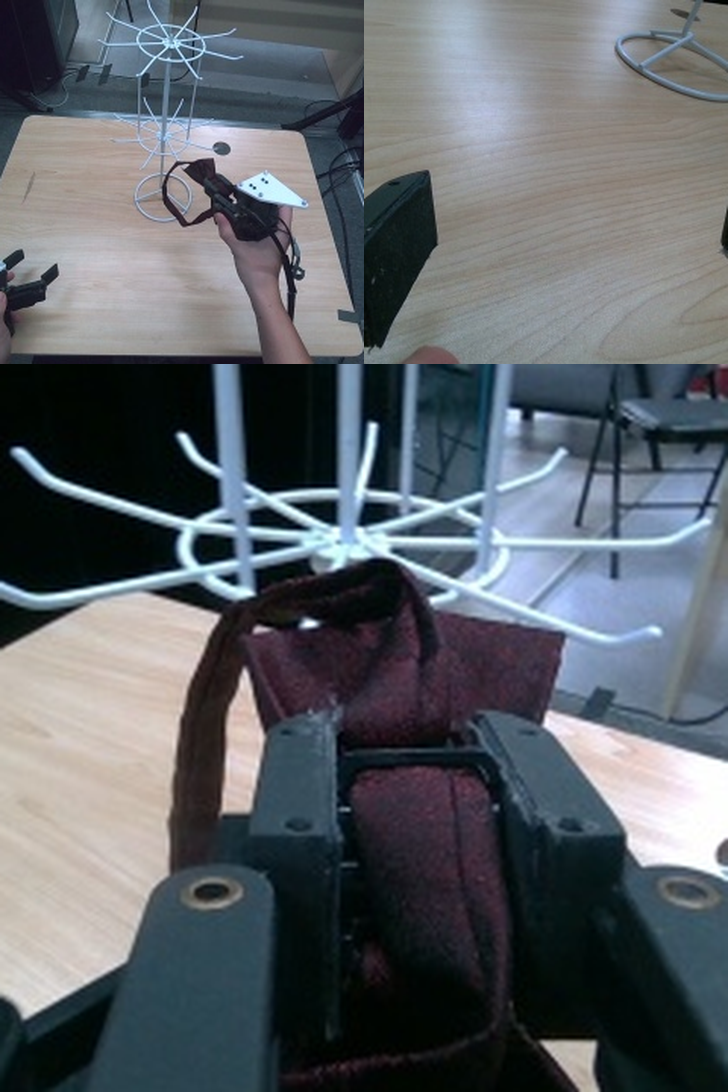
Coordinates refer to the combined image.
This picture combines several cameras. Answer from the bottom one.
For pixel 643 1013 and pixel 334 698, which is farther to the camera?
pixel 334 698

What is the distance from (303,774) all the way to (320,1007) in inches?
1.04

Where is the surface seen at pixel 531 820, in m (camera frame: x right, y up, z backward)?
(0.018, -0.010, -0.083)

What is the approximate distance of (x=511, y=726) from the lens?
112 millimetres

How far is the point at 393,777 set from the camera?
0.098 meters

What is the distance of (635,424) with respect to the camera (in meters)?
2.164

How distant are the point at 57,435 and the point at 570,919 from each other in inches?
47.13

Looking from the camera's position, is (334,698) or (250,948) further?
(334,698)

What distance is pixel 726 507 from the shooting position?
1.346 meters

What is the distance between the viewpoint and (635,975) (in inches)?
2.66

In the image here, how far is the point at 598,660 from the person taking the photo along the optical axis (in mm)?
1856

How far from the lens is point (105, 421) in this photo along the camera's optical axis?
1.141 m

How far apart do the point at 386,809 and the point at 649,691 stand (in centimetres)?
177.2

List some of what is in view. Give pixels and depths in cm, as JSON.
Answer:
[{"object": "bag", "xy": [427, 670], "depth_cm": 12.6}]

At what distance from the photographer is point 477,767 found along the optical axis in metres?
0.104

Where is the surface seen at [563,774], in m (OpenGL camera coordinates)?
(0.024, -0.006, -0.091)

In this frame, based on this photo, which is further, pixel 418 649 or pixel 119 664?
pixel 119 664

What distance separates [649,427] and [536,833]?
7.638 feet
